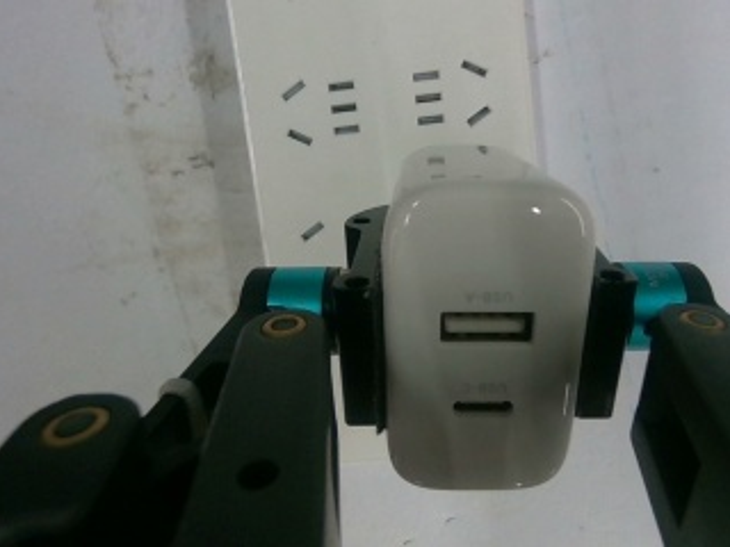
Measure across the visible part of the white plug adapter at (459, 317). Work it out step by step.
Physical size ≈ 3.3 cm
Edges: (386, 317), (585, 317)
Size in the image = 585 - 386 = 199 px
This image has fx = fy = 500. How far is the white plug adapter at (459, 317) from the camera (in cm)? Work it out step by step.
Depth = focal length × physical size / size in the image = 500 × 3.3 / 199 = 8.3 cm
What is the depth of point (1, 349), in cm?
19.0
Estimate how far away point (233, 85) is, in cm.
17.6
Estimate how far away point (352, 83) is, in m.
0.147
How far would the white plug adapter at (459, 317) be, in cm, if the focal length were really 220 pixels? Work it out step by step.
Depth = focal length × physical size / size in the image = 220 × 3.3 / 199 = 3.6 cm
